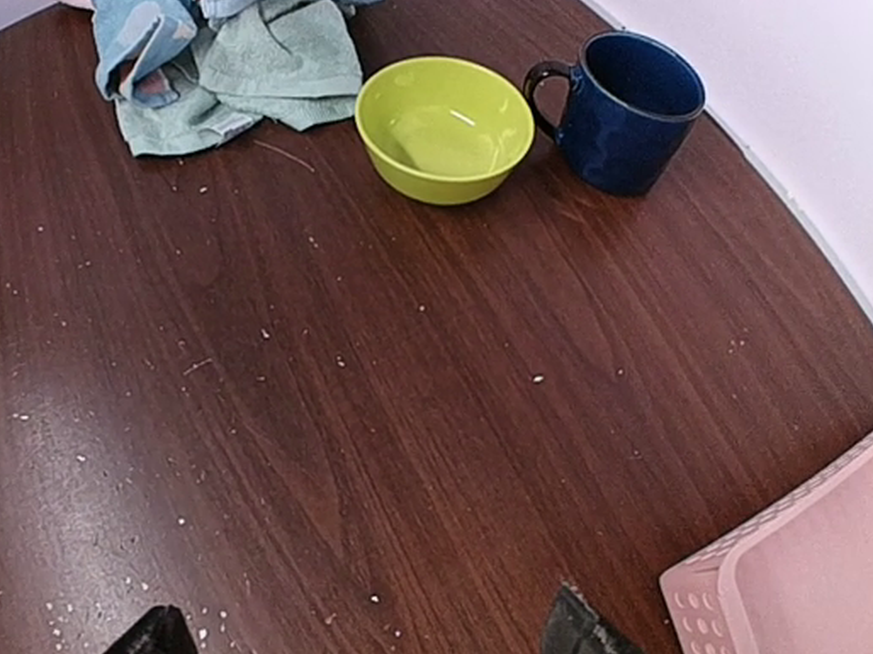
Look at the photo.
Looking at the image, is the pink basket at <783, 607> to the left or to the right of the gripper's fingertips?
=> right
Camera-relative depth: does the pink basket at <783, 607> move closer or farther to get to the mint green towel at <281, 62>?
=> farther
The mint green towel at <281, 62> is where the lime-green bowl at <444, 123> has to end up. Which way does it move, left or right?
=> left
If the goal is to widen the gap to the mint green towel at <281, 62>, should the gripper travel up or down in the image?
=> down
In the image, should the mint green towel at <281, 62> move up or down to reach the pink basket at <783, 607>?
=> down
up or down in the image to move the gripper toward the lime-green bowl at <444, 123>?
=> up
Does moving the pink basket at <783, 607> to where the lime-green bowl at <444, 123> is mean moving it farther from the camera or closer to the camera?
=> farther
